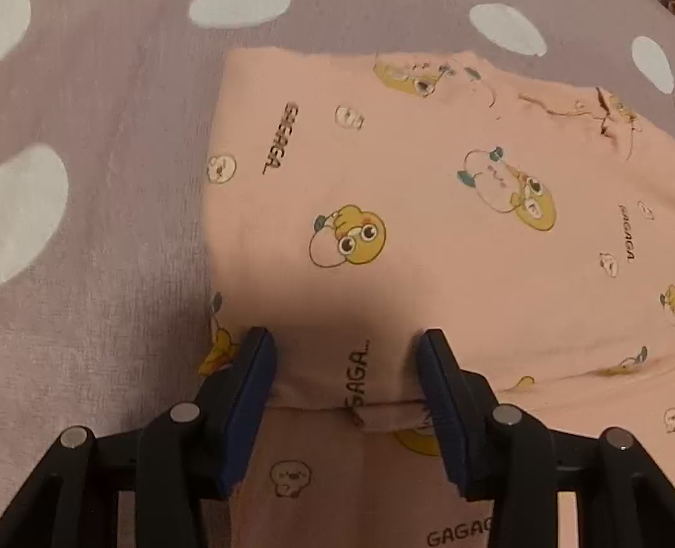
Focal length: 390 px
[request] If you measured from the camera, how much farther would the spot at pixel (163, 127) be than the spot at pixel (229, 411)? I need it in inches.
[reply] Approximately 2.9 inches
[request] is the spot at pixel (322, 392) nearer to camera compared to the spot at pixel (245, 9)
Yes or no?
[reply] Yes
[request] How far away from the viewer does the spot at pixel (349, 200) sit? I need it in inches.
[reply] Approximately 5.3 inches
